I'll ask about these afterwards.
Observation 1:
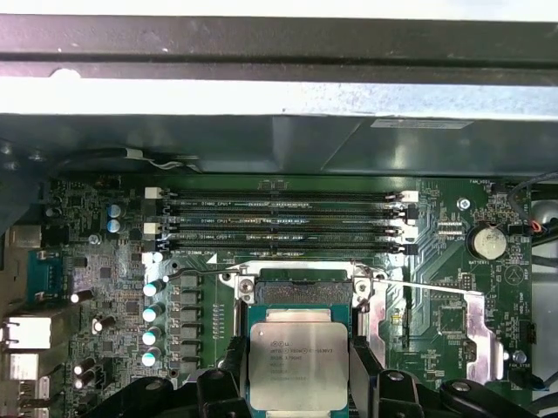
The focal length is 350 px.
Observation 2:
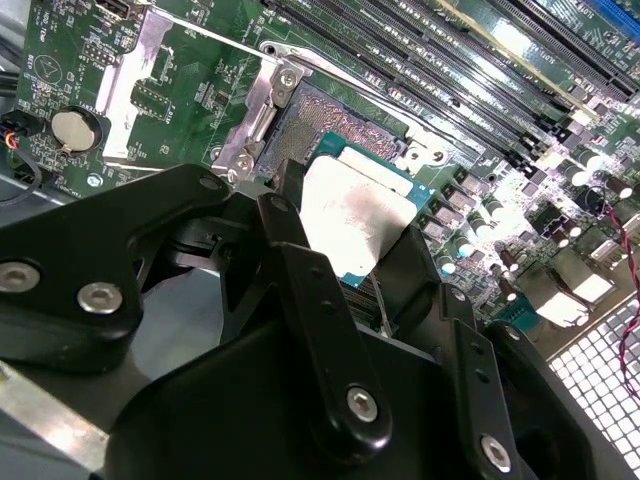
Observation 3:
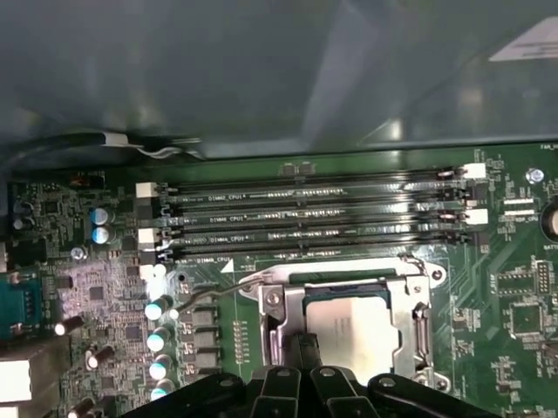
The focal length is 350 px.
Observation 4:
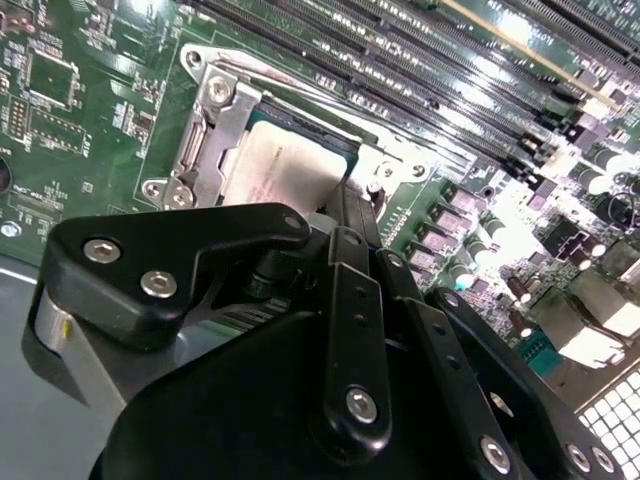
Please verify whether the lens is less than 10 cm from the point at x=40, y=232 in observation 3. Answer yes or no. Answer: no
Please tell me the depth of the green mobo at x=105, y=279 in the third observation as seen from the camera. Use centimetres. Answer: 17.2 cm
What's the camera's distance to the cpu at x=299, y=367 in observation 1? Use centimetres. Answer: 15.0 cm
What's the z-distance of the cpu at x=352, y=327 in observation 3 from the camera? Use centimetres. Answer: 16.5 cm
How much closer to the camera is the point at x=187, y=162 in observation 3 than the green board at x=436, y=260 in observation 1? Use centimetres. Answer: 4.4 cm
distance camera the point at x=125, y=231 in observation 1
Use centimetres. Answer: 21.4 cm
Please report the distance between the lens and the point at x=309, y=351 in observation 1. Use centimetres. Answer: 15.1 cm
